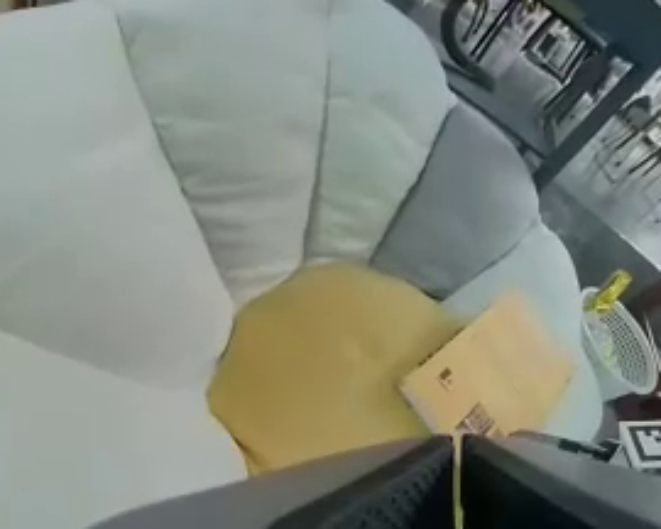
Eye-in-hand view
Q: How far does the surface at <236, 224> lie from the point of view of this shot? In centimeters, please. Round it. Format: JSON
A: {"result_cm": 42}
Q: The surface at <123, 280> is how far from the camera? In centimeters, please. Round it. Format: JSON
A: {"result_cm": 30}
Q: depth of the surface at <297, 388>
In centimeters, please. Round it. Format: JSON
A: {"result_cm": 39}
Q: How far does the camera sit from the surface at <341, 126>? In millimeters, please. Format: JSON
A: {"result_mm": 449}
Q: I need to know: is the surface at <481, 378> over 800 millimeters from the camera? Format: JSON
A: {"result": false}
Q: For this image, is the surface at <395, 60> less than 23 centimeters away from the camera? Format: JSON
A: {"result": false}
